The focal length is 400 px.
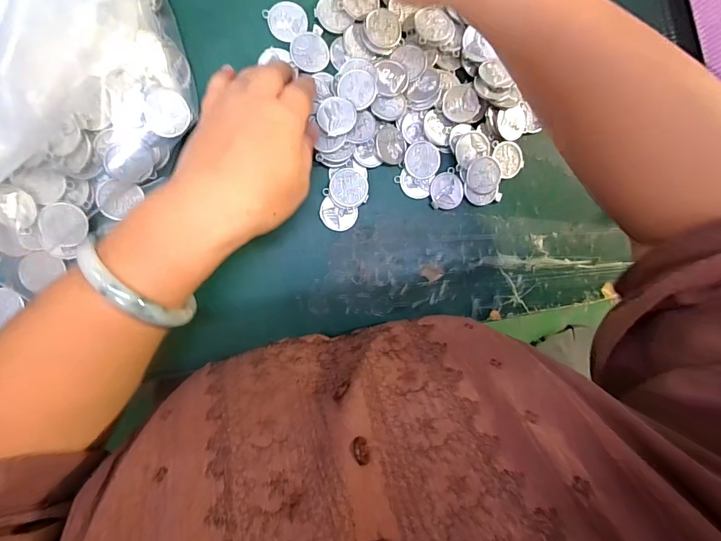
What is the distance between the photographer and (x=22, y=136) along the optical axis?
0.632ft

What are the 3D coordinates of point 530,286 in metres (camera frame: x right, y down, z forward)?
(0.146, 0.014, 0.340)

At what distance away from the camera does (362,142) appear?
29.9 cm

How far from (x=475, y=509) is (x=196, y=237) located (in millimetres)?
188

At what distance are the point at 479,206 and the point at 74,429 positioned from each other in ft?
1.01

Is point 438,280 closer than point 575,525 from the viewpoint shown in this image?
No

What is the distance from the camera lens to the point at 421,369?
0.754 feet

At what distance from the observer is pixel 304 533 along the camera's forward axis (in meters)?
0.16

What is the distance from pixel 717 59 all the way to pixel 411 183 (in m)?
0.29

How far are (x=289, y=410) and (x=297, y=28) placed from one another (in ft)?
0.90

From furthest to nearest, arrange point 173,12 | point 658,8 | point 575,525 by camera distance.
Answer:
point 658,8 > point 173,12 > point 575,525

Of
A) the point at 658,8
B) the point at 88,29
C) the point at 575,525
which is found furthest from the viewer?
the point at 658,8

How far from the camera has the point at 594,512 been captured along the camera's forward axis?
0.17m

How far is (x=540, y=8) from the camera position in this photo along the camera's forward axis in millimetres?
203

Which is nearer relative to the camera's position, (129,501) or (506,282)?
(129,501)

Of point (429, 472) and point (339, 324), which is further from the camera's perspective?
point (339, 324)

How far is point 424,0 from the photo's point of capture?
0.23 m

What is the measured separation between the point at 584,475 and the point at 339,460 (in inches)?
4.30

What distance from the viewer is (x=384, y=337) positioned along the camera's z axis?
0.25 meters

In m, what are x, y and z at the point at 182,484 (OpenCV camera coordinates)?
(-0.078, 0.094, 0.175)

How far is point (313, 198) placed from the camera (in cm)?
30.6

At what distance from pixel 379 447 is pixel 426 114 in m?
0.24

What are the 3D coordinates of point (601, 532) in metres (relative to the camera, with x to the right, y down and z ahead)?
(0.099, 0.107, 0.163)
